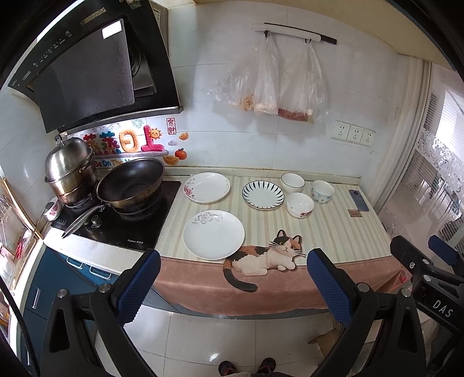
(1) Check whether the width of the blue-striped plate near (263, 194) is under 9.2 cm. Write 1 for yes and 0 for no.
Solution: 0
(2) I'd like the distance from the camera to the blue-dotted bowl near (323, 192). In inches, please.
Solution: 30.9 in
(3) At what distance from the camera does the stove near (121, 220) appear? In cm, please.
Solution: 65.4 cm
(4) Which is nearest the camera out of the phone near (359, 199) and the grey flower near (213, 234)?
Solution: the grey flower
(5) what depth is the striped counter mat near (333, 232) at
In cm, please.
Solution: 64.1 cm
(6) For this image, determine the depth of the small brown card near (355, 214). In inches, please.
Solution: 27.9 in
